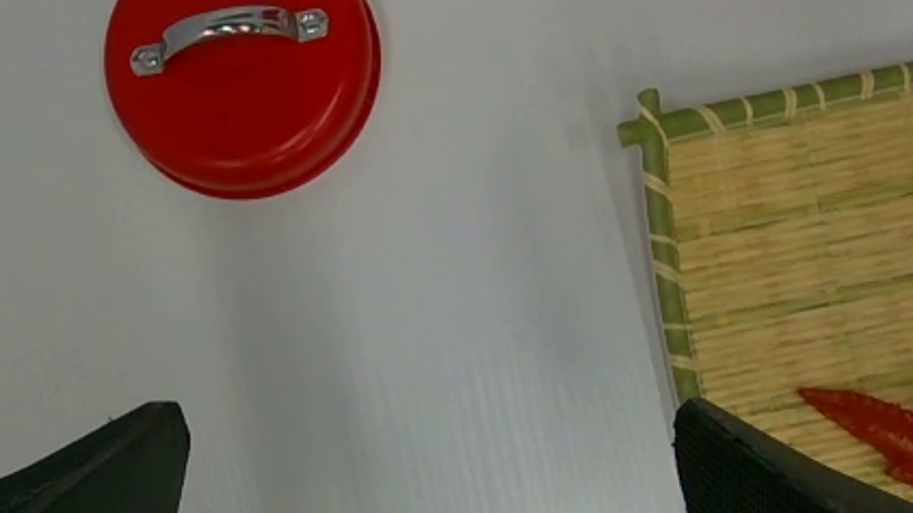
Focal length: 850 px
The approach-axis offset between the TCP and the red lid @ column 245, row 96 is 19 cm.
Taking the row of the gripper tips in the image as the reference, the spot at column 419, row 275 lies above it.
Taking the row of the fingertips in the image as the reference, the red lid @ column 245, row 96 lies above it.
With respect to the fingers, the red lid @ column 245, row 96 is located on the left.
